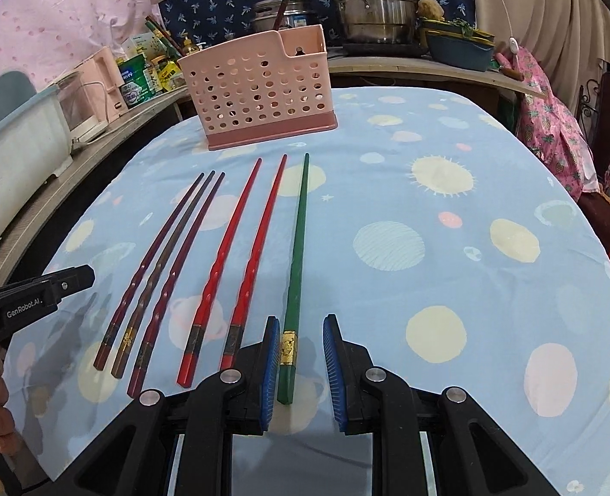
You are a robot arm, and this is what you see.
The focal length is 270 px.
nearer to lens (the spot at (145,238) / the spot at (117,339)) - The spot at (117,339).
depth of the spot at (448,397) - 0.061 meters.
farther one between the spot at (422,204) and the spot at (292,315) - The spot at (422,204).
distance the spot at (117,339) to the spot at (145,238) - 0.111 meters.
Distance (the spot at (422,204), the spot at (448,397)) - 0.165 meters.
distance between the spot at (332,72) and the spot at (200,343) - 0.658 meters.
